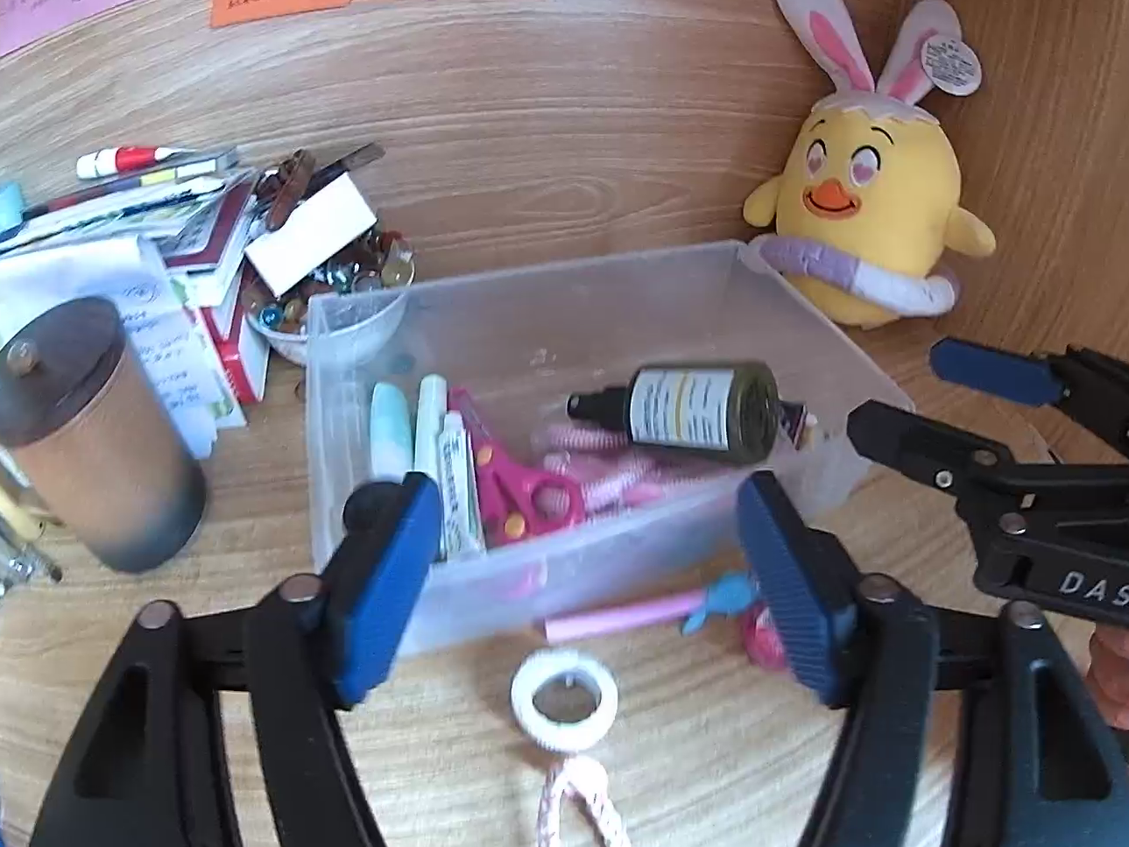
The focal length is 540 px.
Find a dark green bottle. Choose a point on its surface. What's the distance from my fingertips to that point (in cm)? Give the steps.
Where the fingertips would meet: at (590, 484), depth ≈ 13.1 cm
Dark green bottle: at (720, 412), depth ≈ 18.7 cm
Forward = object depth − fingertip depth = 18.7 − 13.1 = 5.6 cm
Right of the fingertips ≈ 4.6 cm
Down from the fingertips ≈ -1.1 cm
Total distance = √(forward² + right² + down²) = √(5.6² + 4.6² + (-1.1)²) = 7.3 cm
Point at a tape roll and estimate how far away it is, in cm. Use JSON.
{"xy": [545, 668], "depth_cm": 17.2}
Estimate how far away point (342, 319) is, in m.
0.258
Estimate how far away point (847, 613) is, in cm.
6.5
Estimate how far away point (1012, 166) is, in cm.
30.1
